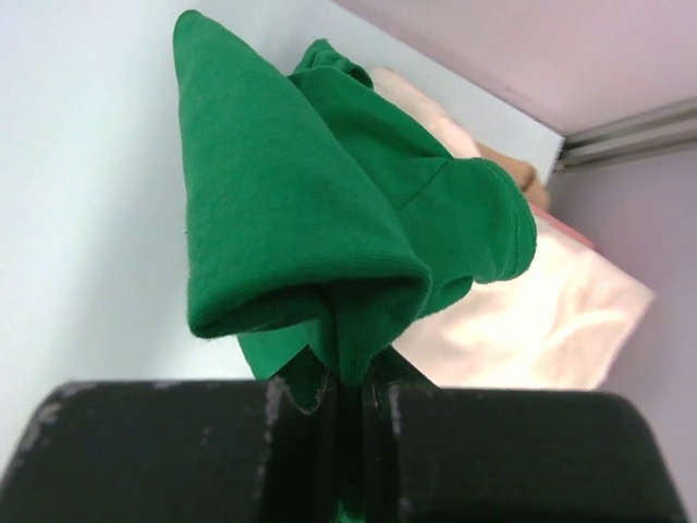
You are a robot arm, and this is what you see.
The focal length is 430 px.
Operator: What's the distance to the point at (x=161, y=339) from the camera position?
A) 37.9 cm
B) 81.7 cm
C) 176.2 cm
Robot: A
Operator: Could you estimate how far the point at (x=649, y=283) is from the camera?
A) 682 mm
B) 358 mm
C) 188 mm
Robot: B
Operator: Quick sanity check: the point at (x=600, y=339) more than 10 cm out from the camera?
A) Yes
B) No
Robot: A
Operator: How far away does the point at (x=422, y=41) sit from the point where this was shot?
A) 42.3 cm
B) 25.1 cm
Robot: A
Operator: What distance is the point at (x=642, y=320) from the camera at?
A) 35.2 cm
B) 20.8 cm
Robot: A
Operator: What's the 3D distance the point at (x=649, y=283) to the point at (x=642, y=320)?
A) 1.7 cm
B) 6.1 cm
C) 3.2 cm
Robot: C
